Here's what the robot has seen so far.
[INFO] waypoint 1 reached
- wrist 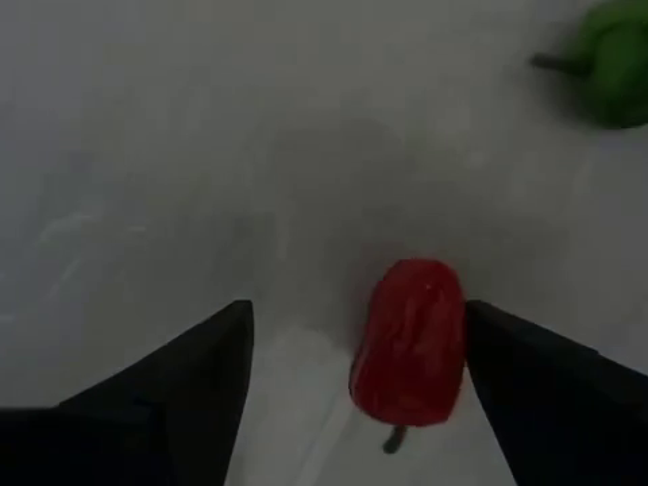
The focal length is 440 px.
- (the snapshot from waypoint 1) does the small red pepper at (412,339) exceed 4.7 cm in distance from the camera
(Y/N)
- Y.
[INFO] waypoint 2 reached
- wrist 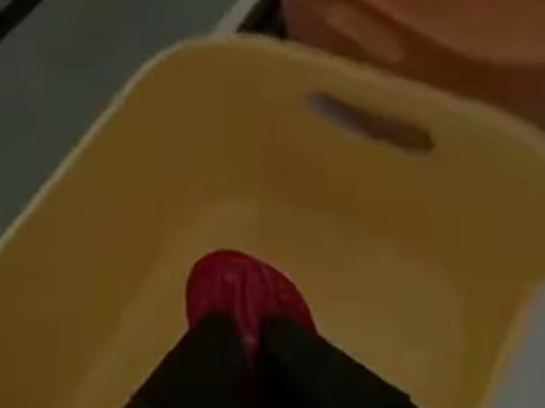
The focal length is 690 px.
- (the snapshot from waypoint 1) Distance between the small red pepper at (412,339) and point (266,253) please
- Roughly 5.1 cm.
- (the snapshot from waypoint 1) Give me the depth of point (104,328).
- Roughly 13.4 cm.
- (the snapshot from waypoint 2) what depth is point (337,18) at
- Roughly 28.7 cm.
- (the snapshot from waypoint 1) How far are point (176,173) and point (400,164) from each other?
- Roughly 6.4 cm.
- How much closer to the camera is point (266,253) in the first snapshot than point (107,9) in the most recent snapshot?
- 149.1 cm.
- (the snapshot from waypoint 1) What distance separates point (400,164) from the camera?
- Roughly 12.5 cm.
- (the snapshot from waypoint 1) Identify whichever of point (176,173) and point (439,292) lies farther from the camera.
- Point (176,173).
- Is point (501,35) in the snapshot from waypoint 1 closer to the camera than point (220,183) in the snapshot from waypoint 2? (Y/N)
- Y.
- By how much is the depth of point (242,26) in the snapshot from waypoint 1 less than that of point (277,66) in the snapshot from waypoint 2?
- 13.2 cm.
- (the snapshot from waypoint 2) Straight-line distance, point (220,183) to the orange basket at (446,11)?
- Roughly 15.2 cm.
